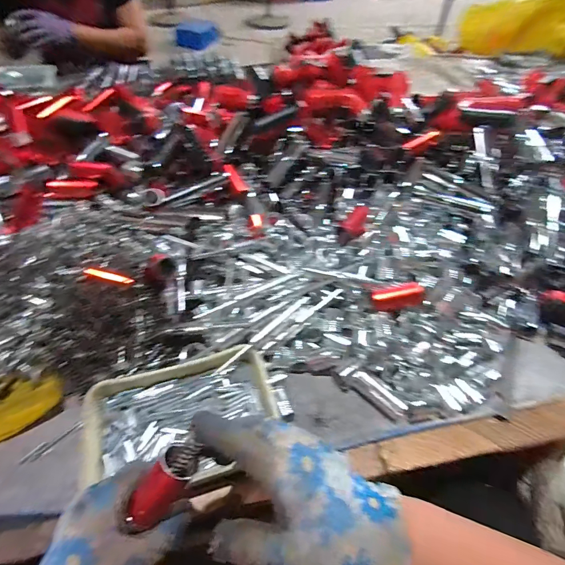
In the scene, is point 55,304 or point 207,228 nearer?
point 55,304

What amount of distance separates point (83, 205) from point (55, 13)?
88.5cm

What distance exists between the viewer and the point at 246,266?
49.4cm

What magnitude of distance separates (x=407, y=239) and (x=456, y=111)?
0.979ft

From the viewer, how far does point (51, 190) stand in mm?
557

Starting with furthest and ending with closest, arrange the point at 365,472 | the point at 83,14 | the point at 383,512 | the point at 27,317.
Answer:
the point at 83,14 → the point at 27,317 → the point at 365,472 → the point at 383,512

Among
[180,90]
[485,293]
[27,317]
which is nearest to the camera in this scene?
[27,317]

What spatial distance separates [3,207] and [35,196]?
1.85 inches

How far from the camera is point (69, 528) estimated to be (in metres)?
0.25

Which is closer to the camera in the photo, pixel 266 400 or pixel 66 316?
pixel 266 400

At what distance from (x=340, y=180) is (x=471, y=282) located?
29.2cm

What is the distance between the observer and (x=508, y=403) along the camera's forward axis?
44.9cm

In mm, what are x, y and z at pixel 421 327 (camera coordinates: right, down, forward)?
(183, 58, 456)

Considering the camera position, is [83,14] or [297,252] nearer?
[297,252]

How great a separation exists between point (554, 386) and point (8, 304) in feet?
2.39

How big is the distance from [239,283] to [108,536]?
11.89 inches

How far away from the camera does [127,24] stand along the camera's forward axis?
1.16 metres

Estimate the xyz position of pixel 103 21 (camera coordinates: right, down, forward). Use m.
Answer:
(-0.574, -0.837, 1.098)

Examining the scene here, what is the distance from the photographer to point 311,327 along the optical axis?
48.3 cm

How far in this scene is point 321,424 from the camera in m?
0.43

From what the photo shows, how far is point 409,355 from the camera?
1.503ft

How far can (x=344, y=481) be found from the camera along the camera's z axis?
0.24 metres

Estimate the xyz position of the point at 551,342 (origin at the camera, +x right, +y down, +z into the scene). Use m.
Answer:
(0.402, 0.089, 0.522)
